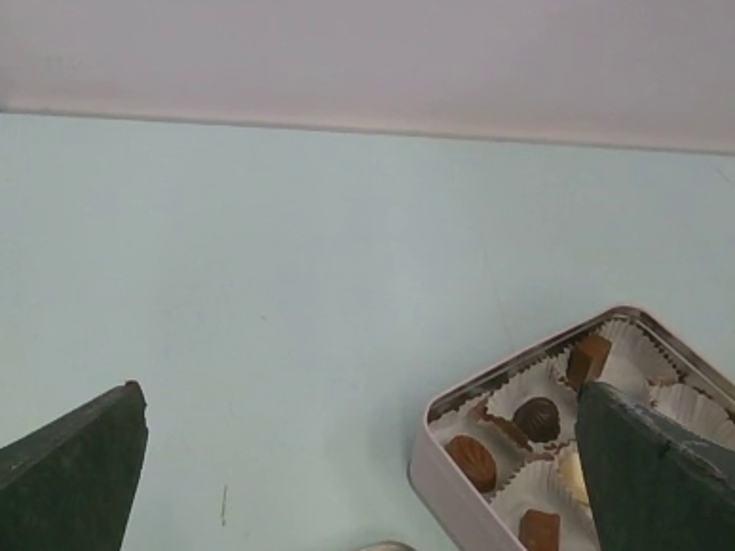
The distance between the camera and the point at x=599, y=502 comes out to 133 mm.
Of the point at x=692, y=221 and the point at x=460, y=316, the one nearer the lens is the point at x=460, y=316.
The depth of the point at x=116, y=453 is 132 mm.
